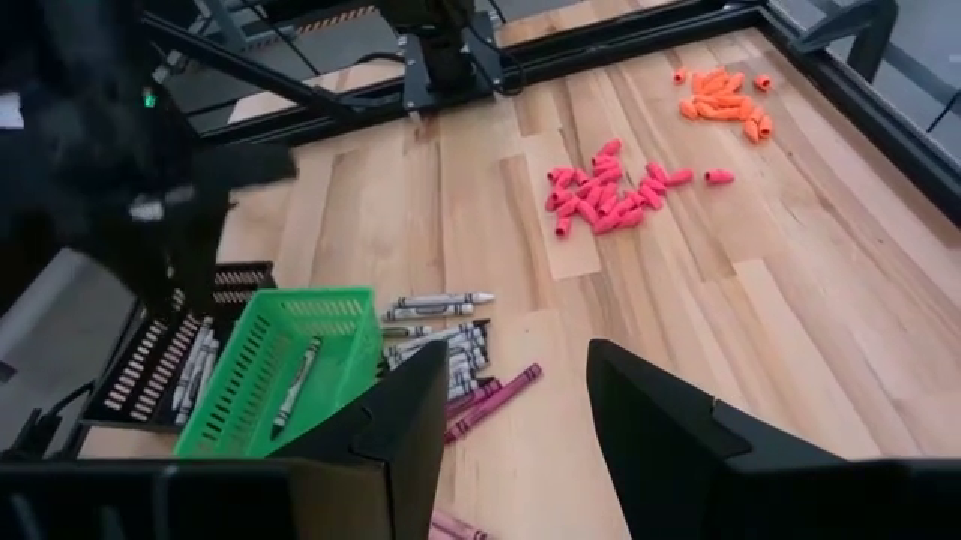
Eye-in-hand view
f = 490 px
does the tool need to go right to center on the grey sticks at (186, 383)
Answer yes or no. no
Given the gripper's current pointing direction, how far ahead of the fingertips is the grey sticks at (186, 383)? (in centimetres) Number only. 26.7
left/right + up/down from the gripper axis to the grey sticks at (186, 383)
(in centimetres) 26.4 left and 18.3 down
